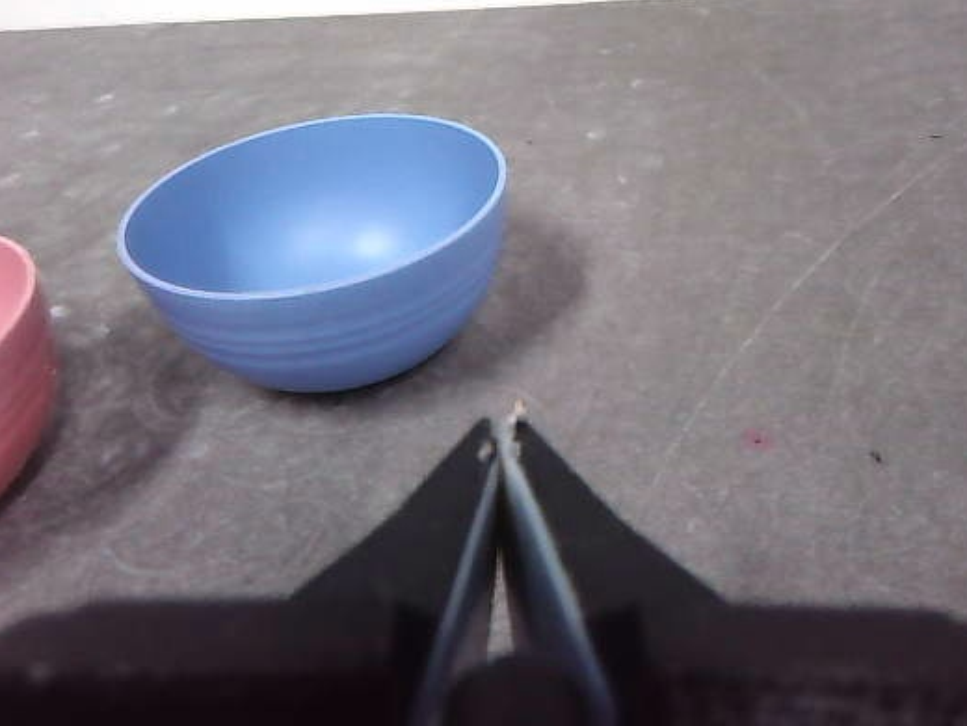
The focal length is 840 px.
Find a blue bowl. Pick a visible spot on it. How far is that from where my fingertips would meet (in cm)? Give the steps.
Where the fingertips would meet: pixel (501, 438), depth ≈ 13.4 cm
Blue bowl: pixel (315, 255), depth ≈ 38.6 cm
Ahead = object depth - fingertip depth = 38.6 - 13.4 = 25.2 cm
Right of the fingertips ≈ -8.6 cm
Down from the fingertips ≈ -3.5 cm
Distance = sqrt(ahead^2 + right^2 + down^2) = sqrt(25.2^2 + (-8.6)^2 + (-3.5)^2) = 26.9 cm
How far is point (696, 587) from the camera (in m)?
0.082
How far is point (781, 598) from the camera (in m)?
0.239
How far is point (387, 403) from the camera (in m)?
0.327
